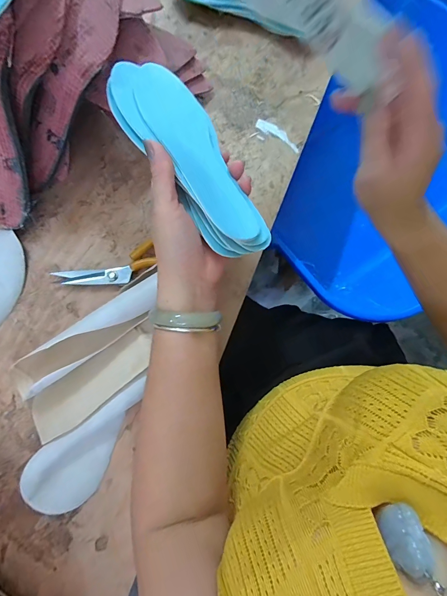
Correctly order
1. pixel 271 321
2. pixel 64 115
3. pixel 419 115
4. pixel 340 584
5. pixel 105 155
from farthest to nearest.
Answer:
pixel 271 321 → pixel 105 155 → pixel 64 115 → pixel 419 115 → pixel 340 584

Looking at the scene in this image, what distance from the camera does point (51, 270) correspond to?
1.250 feet

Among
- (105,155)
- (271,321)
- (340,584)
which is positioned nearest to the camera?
(340,584)

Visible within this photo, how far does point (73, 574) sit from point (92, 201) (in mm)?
415

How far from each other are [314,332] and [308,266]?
0.189 m

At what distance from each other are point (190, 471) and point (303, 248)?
50.1 centimetres

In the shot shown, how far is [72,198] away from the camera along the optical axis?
1.333 ft

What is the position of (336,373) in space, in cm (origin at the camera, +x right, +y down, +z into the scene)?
(13.7, 9.1, 37.6)

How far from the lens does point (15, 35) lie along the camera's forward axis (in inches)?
11.23

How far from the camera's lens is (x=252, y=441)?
34.8 centimetres

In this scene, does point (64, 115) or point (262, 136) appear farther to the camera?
point (262, 136)

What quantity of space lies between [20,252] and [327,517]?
1.339 ft

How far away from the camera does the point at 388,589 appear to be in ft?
0.511

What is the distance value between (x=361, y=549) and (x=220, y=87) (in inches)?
20.88

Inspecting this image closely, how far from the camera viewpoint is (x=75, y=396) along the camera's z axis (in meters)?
0.345

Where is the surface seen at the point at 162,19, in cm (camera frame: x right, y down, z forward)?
(-9.4, -42.5, 47.4)

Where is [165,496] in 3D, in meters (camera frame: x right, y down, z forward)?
(-0.048, 0.165, 0.259)

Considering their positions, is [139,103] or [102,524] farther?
[102,524]

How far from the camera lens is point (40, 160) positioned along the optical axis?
0.384m

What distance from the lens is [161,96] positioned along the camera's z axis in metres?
0.305

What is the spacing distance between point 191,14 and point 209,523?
68.3 cm

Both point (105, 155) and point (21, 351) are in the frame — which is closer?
point (21, 351)

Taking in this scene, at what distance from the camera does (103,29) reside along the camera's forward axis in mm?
323
